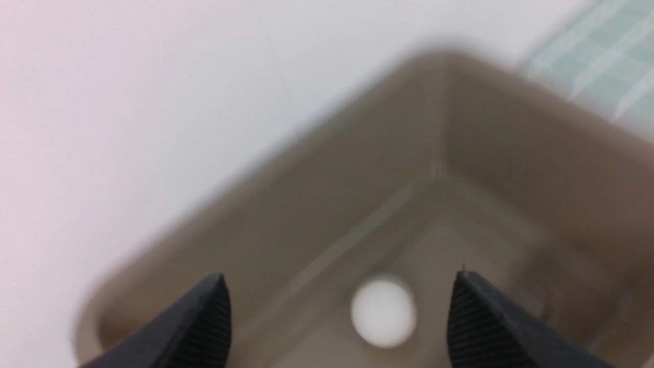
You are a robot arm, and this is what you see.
- The spot at (5, 54) is how far from the camera, in centimeters? Format: JSON
- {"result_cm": 17.5}
- Find how much deeper the spot at (424, 150) is than the blurred white ball at pixel (382, 312) in this image. (Unit: centimeters) Format: JSON
- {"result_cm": 7.0}
- Can you see a can? Format: JSON
- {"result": false}
